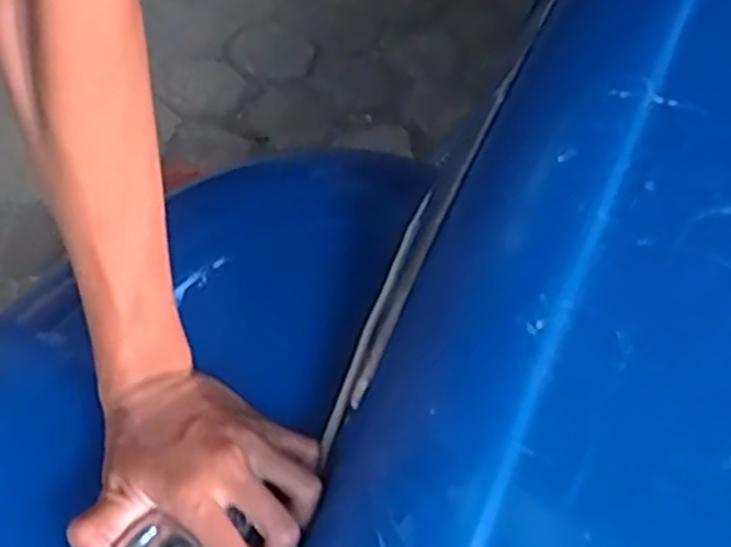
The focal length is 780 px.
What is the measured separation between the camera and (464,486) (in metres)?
0.362

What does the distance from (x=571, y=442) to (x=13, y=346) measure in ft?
1.688

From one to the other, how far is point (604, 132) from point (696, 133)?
45 millimetres

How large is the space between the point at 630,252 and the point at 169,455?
0.841ft

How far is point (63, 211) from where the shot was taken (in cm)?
36.7

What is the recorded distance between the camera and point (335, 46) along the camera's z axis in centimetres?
190.0

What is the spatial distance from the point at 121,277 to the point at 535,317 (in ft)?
0.682

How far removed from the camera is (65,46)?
319mm

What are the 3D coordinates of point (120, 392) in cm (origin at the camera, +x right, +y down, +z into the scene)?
(-13.5, 6.6, 41.8)

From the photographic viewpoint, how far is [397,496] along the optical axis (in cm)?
37.4

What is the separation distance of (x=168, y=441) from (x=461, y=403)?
0.151 m

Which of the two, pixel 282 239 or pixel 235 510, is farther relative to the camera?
pixel 282 239

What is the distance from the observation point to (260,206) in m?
0.730

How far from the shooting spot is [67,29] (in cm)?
31.4

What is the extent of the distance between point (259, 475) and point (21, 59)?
236mm

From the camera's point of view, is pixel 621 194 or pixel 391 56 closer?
pixel 621 194

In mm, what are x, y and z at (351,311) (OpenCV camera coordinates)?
(-14, 31, 651)

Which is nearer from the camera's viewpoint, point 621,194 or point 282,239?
point 621,194

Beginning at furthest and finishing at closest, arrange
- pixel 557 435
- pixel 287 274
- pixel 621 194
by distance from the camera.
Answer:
1. pixel 287 274
2. pixel 621 194
3. pixel 557 435

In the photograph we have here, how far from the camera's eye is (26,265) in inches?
50.11

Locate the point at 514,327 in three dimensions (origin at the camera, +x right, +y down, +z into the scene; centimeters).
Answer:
(7.2, 2.7, 40.6)

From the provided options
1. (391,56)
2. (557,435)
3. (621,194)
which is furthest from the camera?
(391,56)

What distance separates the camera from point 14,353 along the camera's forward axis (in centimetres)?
68.0
